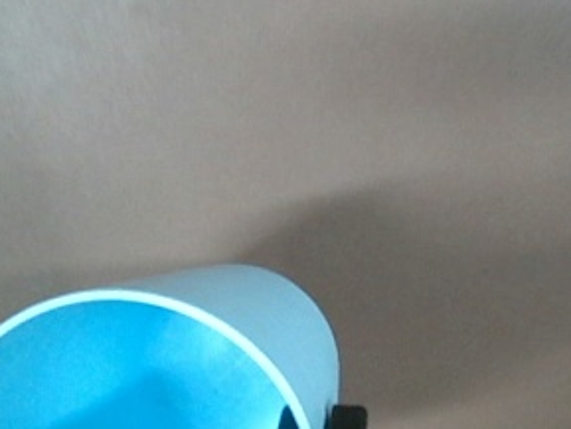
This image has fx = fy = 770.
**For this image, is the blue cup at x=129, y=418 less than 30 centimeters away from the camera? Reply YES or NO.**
YES.

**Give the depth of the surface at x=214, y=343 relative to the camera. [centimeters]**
22.3 centimeters.

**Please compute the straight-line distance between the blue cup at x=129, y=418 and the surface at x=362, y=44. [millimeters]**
123 millimeters.

